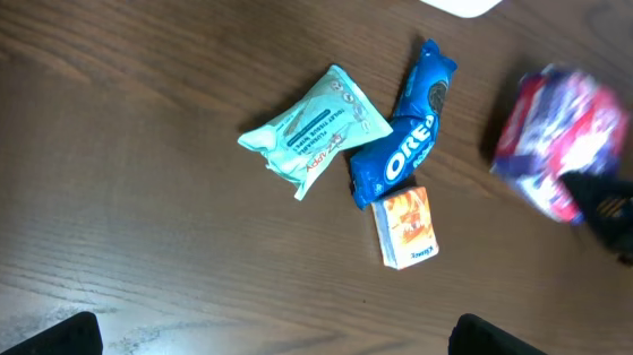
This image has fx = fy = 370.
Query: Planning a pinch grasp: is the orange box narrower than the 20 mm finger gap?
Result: No
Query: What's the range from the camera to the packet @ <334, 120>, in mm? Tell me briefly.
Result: I'd estimate 320 mm.
